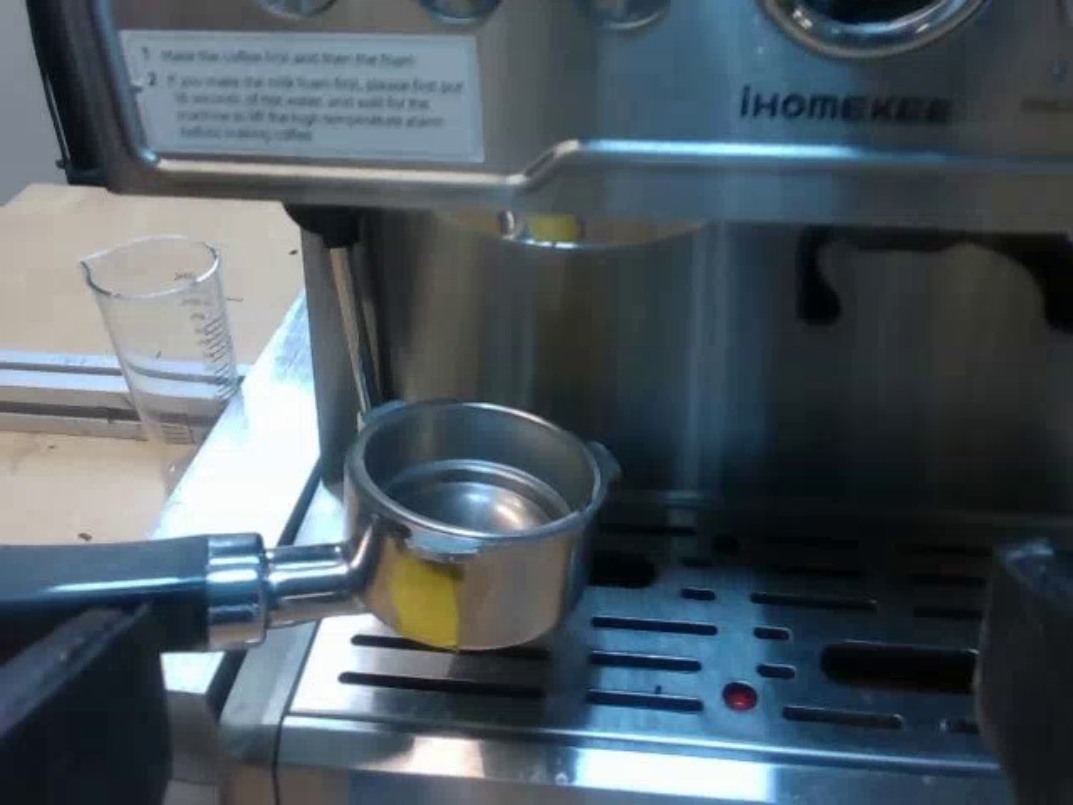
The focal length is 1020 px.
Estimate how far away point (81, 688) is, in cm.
8.2
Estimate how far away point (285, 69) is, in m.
0.199
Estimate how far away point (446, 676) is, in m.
0.326
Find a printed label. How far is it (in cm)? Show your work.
Position in the image: (302, 98)
Edges: (123, 88), (482, 102)
Size in pixels = √((482 - 123)² + (102 - 88)²) = 359 px
True size ≈ 7.1 cm
Distance from the camera = focal length × true size / size in pixels = 1020 × 7.1 / 359 = 20.2 cm
